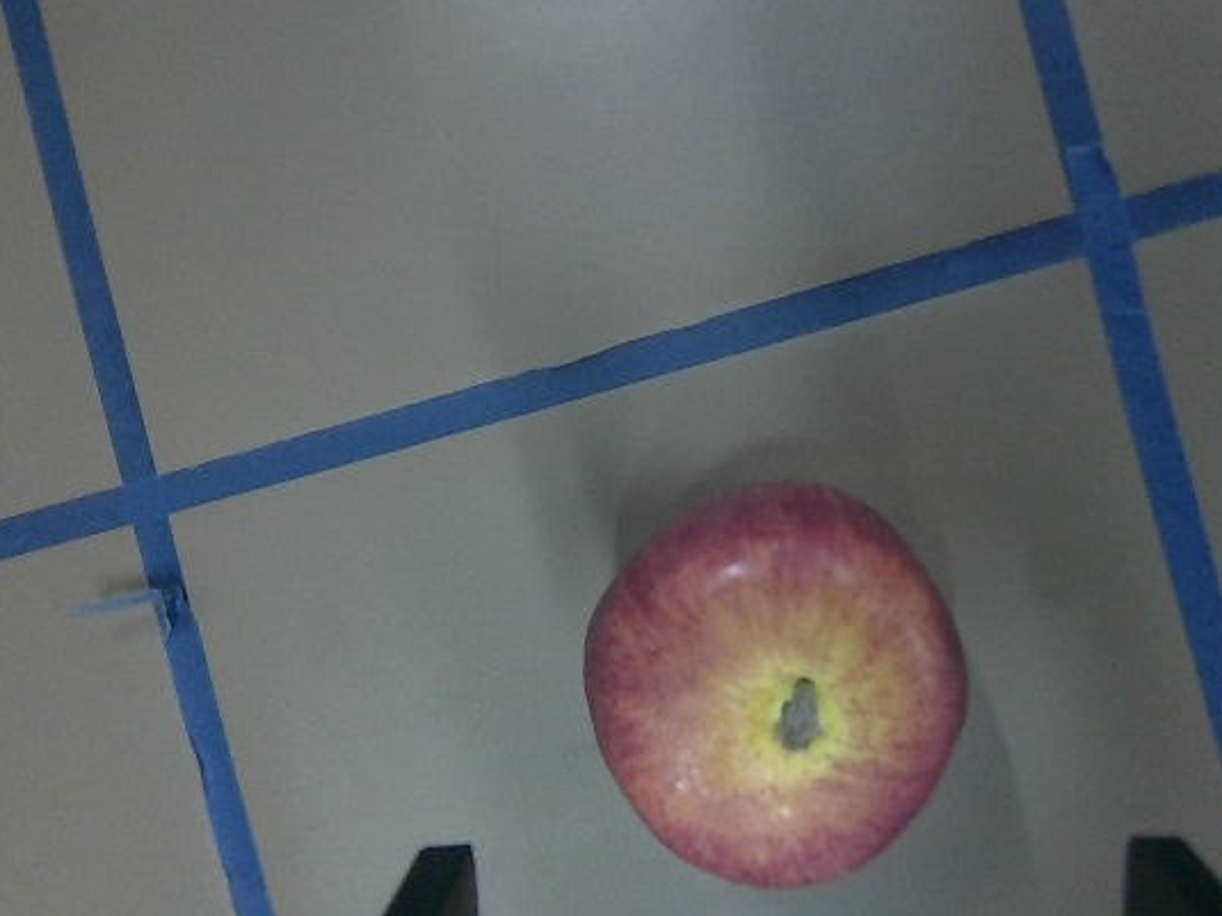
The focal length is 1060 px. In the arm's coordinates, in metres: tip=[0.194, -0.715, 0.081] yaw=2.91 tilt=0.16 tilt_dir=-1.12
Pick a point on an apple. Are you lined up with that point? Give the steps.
Apple: at (775, 661)
Going straight down, the gripper lands at: (802, 782)
Error right in the image ≈ -0.005 m
Error up in the image ≈ 0.024 m
Image right, in the arm's axes = (cos(yaw), sin(yaw)) = (cos(2.91), sin(2.91)) = (-0.973, 0.230)
Image up, in the arm's axes = (-sin(yaw), cos(yaw)) = (-0.230, -0.973)
Move = error right · image right + error up · image up = -0.005 · (-0.973, 0.230) + 0.024 · (-0.230, -0.973) = (-0.001, -0.025) m
Target = tip + move = (0.194, -0.715) + (-0.001, -0.025) = (0.193, -0.740) m
Distance to move = √((-0.001)² + (-0.025)²) = 0.025 m
Lined up (within 0.02 m)? 0.025 ≥ 0.02, so no
